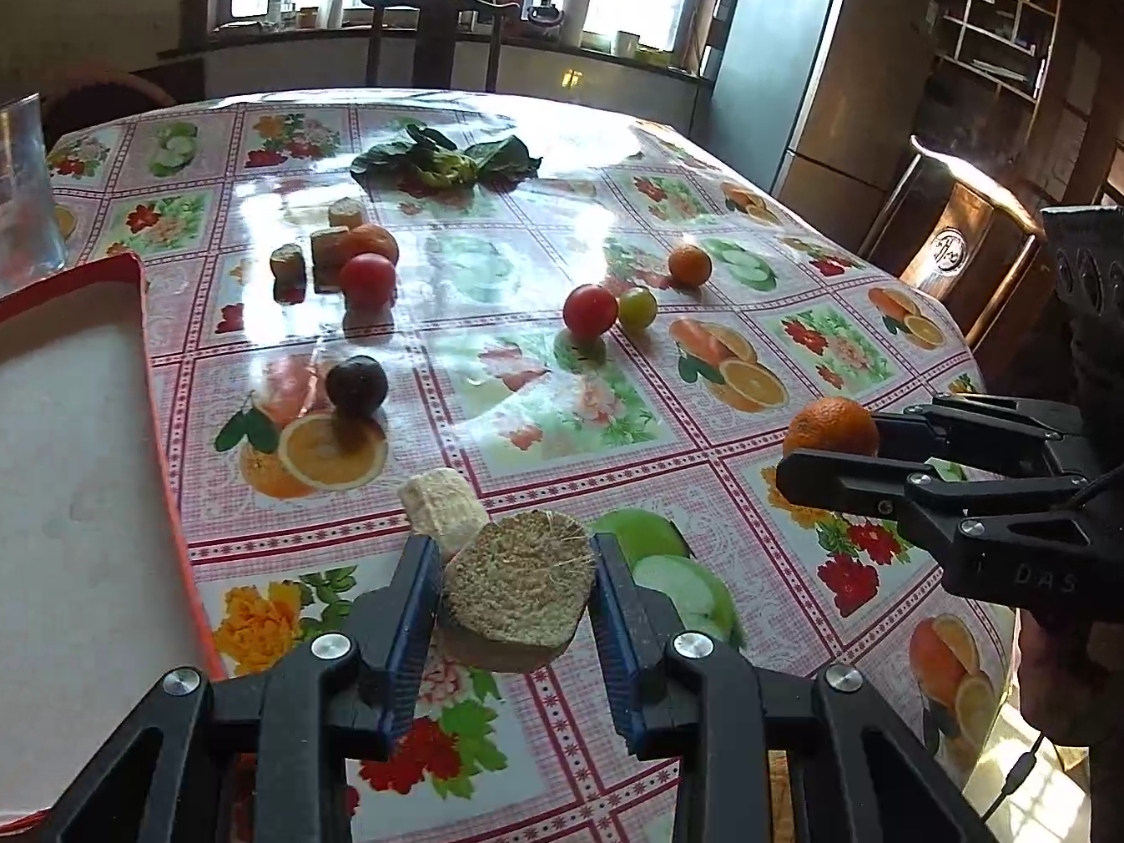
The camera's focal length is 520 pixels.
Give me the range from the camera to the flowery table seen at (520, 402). 24.9 cm
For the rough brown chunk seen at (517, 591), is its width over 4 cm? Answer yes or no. no
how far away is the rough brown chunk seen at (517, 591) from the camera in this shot 9.8 cm
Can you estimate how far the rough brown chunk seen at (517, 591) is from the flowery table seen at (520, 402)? 15.6 cm
